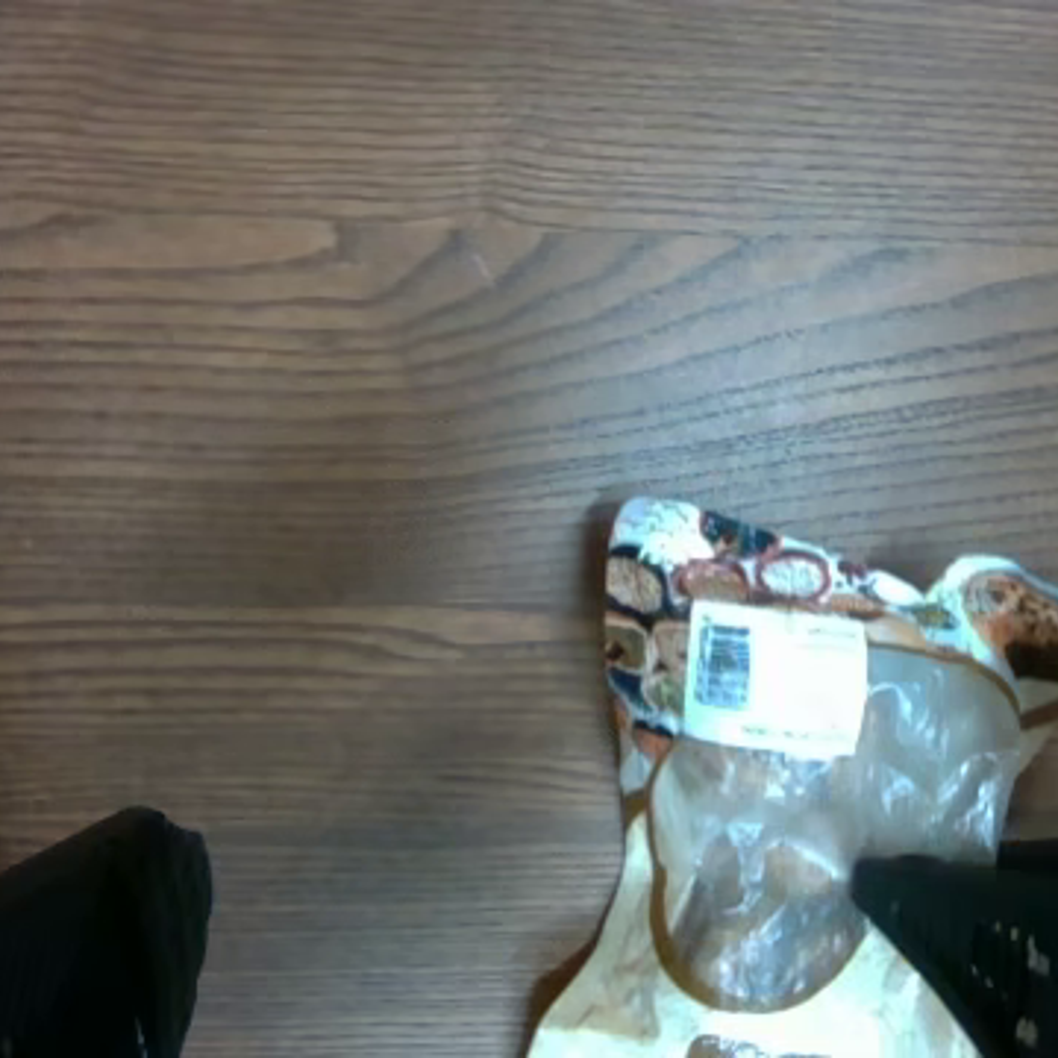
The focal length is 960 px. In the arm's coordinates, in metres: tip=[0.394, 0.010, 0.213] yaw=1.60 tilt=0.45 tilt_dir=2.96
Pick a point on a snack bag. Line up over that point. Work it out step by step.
Snack bag: at (841, 700)
Where the gripper would land: (578, 626)
Error right in the image ≈ 0.073 m
Error up in the image ≈ -0.016 m
Image right, in the arm's axes = (cos(yaw), sin(yaw)) = (cos(1.60), sin(1.60)) = (-0.029, 1.000)
Image up, in the arm's axes = (-sin(yaw), cos(yaw)) = (-1.000, -0.029)
Move = error right × image right + error up × image up = 0.073 × (-0.029, 1.000) + (-0.016) × (-1.000, -0.029) = (0.014, 0.073) m
Goal = tip + move = (0.394, 0.010) + (0.014, 0.073) = (0.408, 0.083) m
Length of the move = √(0.014² + 0.073²) = 0.074 m
Lined up already (within 0.02 m)? 0.074 ≥ 0.02, so no
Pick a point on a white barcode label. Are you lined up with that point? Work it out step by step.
White barcode label: at (777, 662)
Where the gripper would land: (578, 626)
Error right in the image ≈ 0.054 m
Error up in the image ≈ -0.005 m
Image right, in the arm's axes = (cos(yaw), sin(yaw)) = (cos(1.60), sin(1.60)) = (-0.029, 1.000)
Image up, in the arm's axes = (-sin(yaw), cos(yaw)) = (-1.000, -0.029)
Move = error right × image right + error up × image up = 0.054 × (-0.029, 1.000) + (-0.005) × (-1.000, -0.029) = (0.003, 0.054) m
Goal = tip + move = (0.394, 0.010) + (0.003, 0.054) = (0.397, 0.064) m
Length of the move = √(0.003² + 0.054²) = 0.054 m
Lined up (within 0.02 m)? 0.054 ≥ 0.02, so no
